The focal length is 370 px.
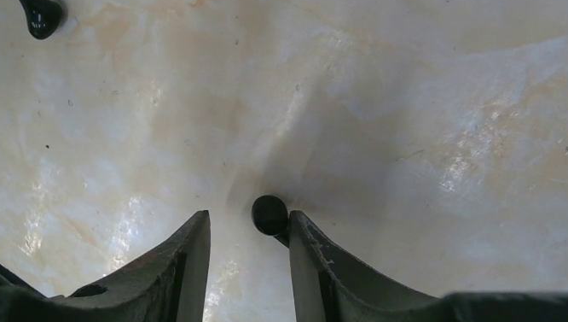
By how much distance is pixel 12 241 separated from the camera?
0.217 meters

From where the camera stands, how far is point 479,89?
125 millimetres

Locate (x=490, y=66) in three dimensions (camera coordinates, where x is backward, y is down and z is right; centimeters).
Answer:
(-12.2, -3.0, 6.6)

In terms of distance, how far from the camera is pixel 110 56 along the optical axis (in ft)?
0.523

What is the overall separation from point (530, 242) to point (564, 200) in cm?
1.8

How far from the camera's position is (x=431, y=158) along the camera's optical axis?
0.136 meters

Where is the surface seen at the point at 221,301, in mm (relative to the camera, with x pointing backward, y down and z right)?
(-183, 70, -32)

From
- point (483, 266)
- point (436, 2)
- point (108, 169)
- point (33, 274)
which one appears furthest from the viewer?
point (33, 274)

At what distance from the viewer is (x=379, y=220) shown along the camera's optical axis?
14.7cm

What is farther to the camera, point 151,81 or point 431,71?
point 151,81

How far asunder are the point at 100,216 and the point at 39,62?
82 mm

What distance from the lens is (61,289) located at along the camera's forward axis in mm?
217

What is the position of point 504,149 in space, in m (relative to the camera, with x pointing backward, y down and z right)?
(-0.128, -0.004, 0.074)

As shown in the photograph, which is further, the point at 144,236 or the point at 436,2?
the point at 144,236

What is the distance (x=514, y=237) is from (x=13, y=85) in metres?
0.236

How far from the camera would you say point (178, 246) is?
3.95 inches

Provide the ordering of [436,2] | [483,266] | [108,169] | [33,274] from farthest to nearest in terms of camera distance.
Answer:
[33,274] → [108,169] → [483,266] → [436,2]

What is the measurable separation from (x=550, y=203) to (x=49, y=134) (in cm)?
22.0

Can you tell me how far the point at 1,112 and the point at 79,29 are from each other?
75mm

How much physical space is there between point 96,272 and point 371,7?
7.68 inches

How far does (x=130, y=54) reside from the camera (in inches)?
6.16

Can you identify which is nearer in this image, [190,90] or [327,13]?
[327,13]

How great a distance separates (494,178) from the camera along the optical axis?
0.132m
